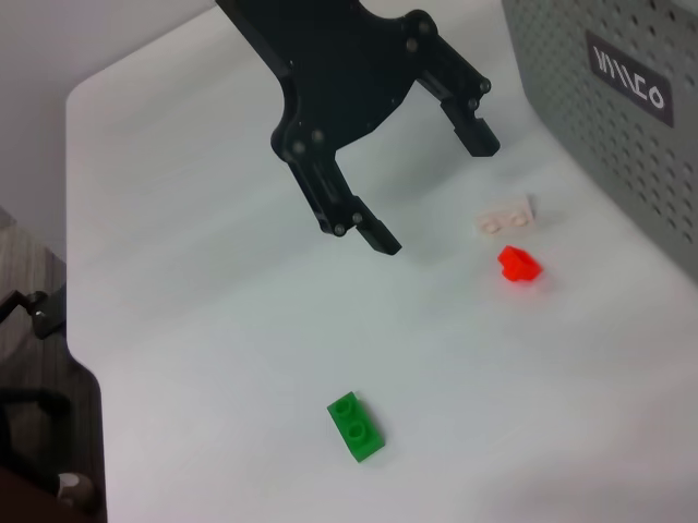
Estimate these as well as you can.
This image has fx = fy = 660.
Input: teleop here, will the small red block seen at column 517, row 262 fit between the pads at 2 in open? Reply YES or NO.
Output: YES
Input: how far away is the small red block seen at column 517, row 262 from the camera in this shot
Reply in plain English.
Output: The z-distance from the camera to the small red block seen at column 517, row 262 is 342 mm.
